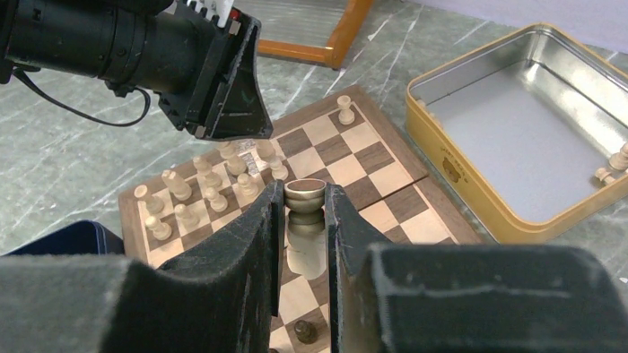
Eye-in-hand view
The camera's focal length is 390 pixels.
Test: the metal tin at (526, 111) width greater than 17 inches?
no
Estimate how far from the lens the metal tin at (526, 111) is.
about 16.4 inches
